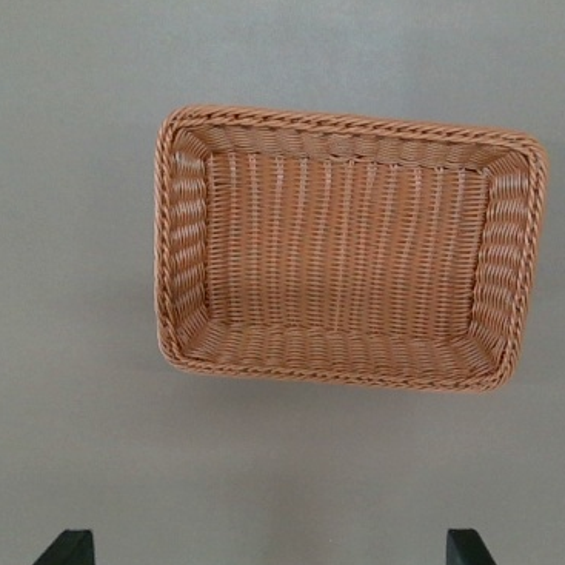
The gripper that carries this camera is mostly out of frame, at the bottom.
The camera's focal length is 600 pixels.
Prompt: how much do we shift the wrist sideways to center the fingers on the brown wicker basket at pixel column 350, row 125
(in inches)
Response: Right: 1.7 in

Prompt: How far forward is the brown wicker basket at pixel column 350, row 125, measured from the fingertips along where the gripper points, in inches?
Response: About 14.3 in

